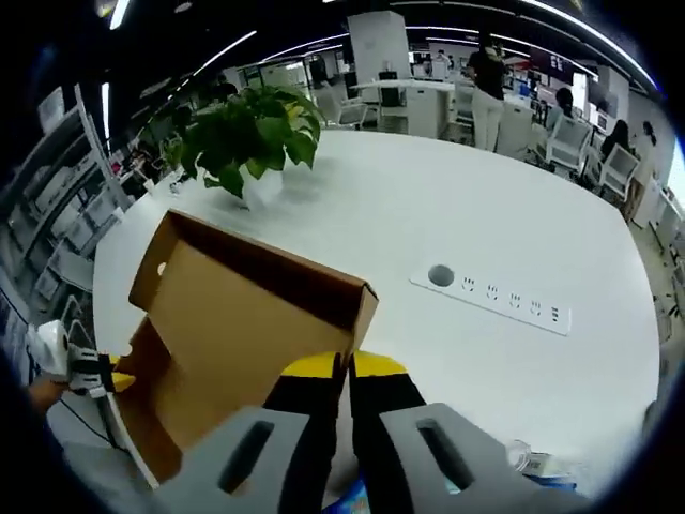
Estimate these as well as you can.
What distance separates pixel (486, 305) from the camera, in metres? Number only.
0.271
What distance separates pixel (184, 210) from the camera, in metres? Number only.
0.638
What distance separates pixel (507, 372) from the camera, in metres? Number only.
0.200
